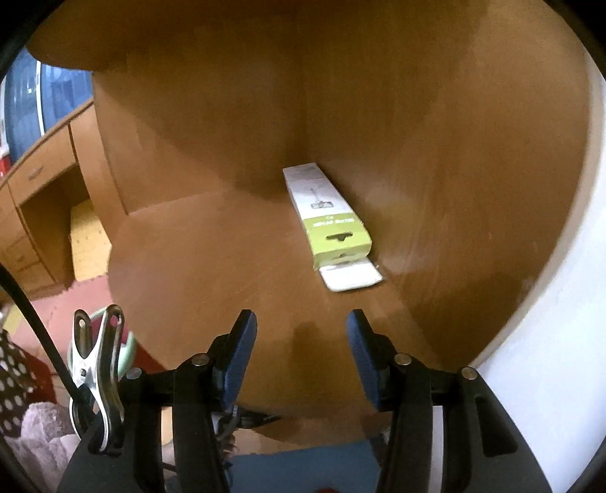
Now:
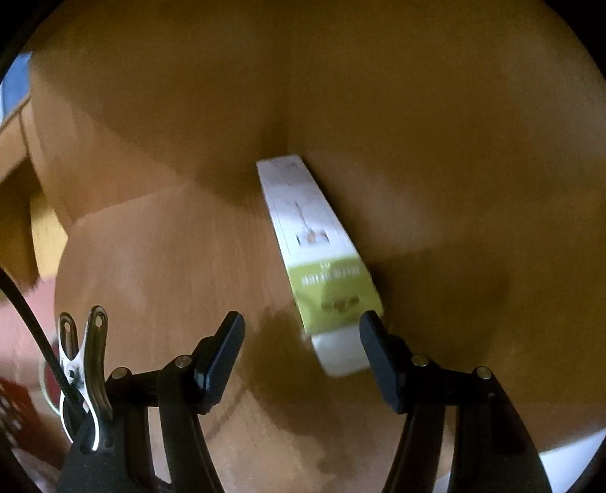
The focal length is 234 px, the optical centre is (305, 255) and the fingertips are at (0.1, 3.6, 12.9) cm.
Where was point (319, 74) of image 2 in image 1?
[325, 103]
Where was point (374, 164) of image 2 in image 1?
[370, 160]
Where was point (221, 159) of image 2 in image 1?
[255, 168]
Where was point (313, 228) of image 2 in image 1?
[323, 200]
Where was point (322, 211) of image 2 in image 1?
[330, 191]
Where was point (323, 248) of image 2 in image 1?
[329, 209]
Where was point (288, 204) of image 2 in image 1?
[305, 189]
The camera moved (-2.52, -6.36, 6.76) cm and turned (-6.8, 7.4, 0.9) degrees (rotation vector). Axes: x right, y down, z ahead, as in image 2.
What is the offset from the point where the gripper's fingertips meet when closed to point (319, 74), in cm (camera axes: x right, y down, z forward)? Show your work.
In image 1: (325, 103)
Lens distortion: large, but it has little effect on this depth
Corrected for the turn = (325, 103) rotated by (6.8, -7.4, -0.9) degrees = (292, 60)
Disparity in x = 292 − 319 = -27 px
Pixels from centre = 292 − 305 = -13 px
Depth = (focal length × move right − pixels from centre × move ahead) / disparity = (234 × (-2.52) − (-13) × 6.76) / (-27) = (-589.68 − (-87.88)) / (-27) = -501.8 / (-27) = 18.6 cm
Right of the camera ≈ 1.5 cm
Down from the camera ≈ -18.4 cm
From the fingertips = (right, down, depth) − fingertips = (1.5, -18.4, 18.6) − (0.1, 3.6, 12.9) = (1.4, -22.0, 5.7) cm
Would closing now pinch that exact spot? no
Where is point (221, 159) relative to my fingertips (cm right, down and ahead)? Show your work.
In image 1: (255, 168)
Lens distortion: too large to triangulate
Depth by eye ≈ 29.3 cm
Right of the camera ≈ -11.7 cm
Down from the camera ≈ -13.5 cm
From the fingertips = (right, down, depth) − fingertips = (-11.7, -13.5, 29.3) − (0.1, 3.6, 12.9) = (-11.8, -17.1, 16.4) cm
Would closing now pinch that exact spot? no
